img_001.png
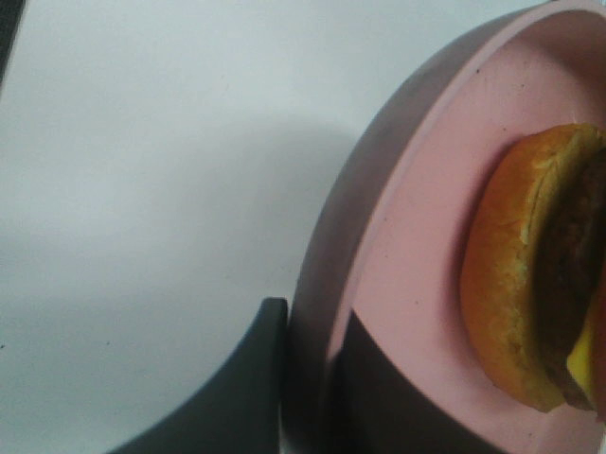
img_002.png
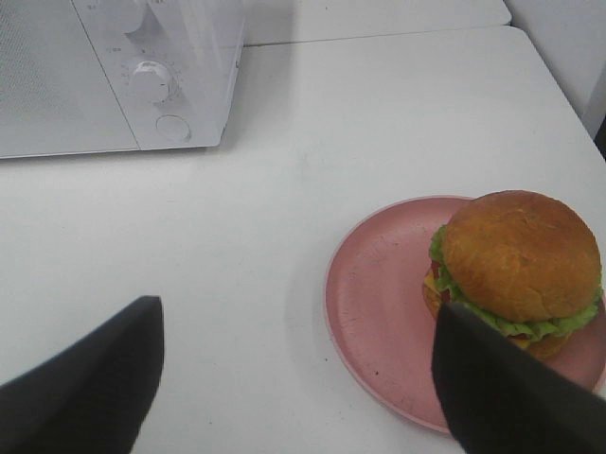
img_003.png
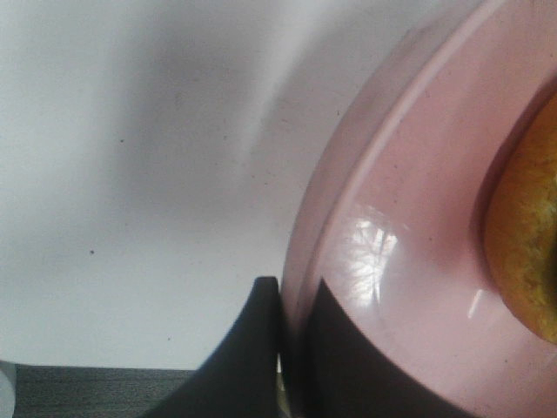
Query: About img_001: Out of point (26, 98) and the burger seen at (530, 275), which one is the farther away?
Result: Point (26, 98).
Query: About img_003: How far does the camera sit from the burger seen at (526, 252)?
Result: 13.1 cm.
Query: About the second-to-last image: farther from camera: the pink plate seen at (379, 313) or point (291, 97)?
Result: Point (291, 97).
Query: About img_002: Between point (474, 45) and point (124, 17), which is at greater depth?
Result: Point (474, 45).
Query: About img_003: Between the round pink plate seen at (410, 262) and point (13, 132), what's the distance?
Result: 13.0 cm.
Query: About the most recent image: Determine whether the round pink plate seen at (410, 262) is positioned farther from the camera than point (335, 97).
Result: No.
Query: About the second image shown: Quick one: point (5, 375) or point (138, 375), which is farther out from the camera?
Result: Point (5, 375).
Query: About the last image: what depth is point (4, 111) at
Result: 13.4 cm.
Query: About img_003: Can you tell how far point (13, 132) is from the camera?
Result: 13.7 cm.
